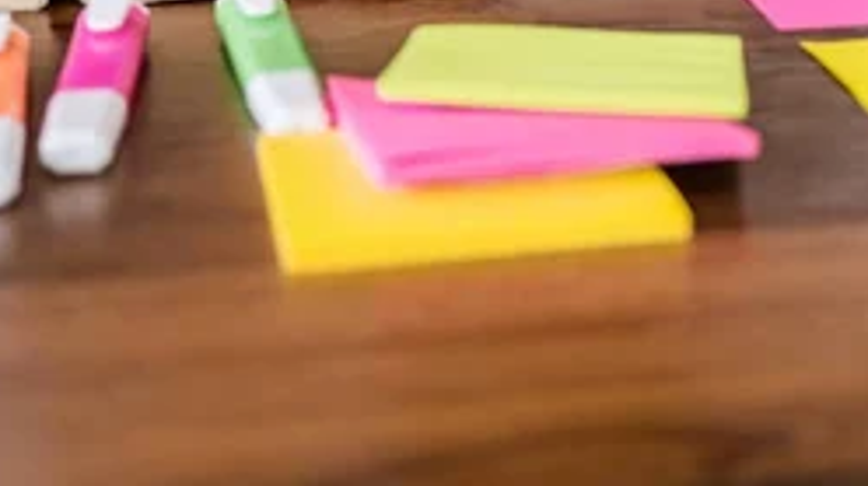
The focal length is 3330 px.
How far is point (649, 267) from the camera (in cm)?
60.7
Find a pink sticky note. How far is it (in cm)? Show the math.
Position in the image: (516, 141)
Edge pixels: (337, 127), (757, 148)
Size in pixels = sqrt((757 - 337)^2 + (148 - 127)^2) = 421 px
True size: about 8.0 cm
Depth = focal length * true size / size in pixels = 3330 * 8.0 / 421 = 63.3 cm
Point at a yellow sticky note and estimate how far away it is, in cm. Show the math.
Position in the image: (449, 215)
Edge pixels: (267, 208), (691, 222)
Size in pixels = sqrt((691 - 267)^2 + (222 - 208)^2) = 424 px
True size: about 7.9 cm
Depth = focal length * true size / size in pixels = 3330 * 7.9 / 424 = 62.0 cm
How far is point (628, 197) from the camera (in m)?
0.63
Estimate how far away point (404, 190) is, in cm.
62.7
